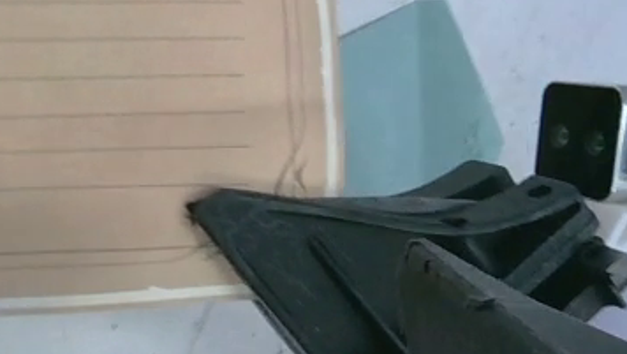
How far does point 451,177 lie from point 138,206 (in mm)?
121

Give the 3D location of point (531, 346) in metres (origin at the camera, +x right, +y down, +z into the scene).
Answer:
(0.025, 0.020, 0.094)

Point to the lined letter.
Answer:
[18,0]

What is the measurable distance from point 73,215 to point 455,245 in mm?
119

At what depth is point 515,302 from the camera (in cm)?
11.0

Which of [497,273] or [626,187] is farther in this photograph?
[626,187]

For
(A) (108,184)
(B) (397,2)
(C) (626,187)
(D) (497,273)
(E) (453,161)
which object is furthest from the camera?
(E) (453,161)

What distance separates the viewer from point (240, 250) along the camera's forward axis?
229mm

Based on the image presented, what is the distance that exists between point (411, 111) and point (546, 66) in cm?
19.8

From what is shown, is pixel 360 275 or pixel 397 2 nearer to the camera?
pixel 360 275

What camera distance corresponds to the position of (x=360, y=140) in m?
0.487

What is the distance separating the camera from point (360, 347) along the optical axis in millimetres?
238

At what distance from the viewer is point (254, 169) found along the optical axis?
0.242m

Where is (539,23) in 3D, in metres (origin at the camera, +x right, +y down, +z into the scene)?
(0.176, -0.122, 0.636)

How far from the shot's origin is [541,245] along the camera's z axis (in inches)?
9.94

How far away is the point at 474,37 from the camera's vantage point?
0.565 m

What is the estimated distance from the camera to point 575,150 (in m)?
0.301
